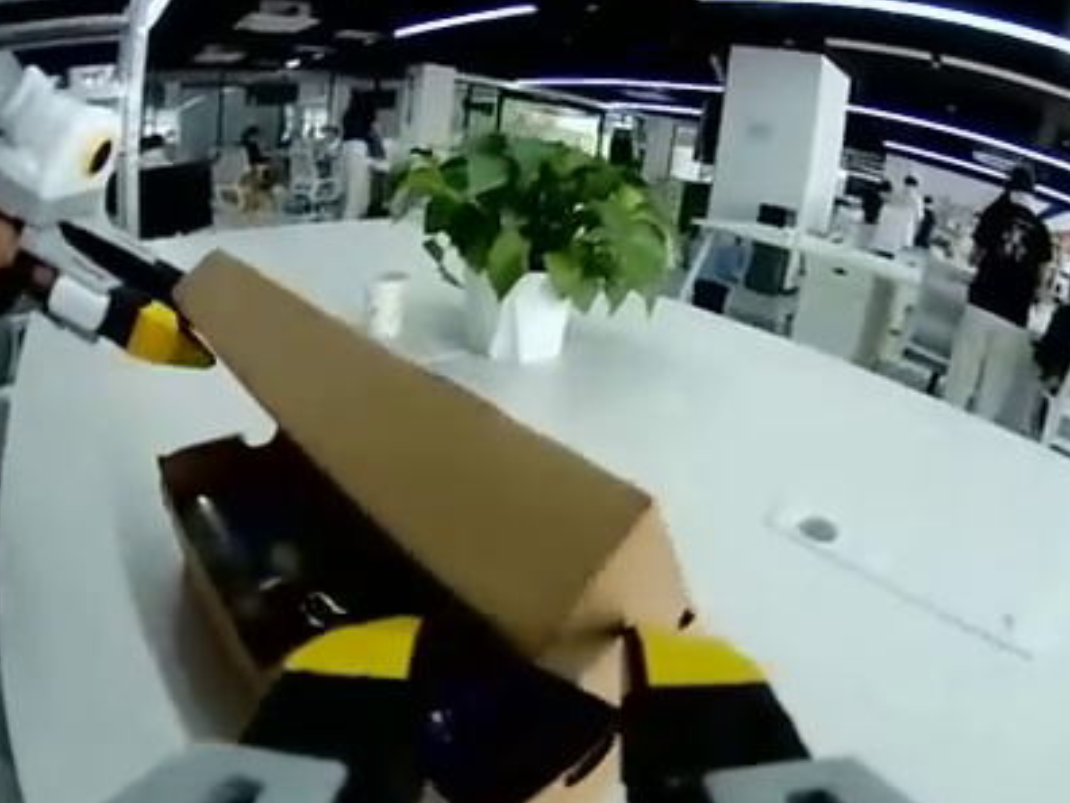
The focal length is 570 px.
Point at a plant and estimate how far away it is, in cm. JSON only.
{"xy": [525, 204], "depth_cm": 63.9}
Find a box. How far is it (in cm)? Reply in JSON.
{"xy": [493, 512], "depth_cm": 11.5}
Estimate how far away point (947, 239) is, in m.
5.03
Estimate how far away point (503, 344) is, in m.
0.75
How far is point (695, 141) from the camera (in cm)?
566.9
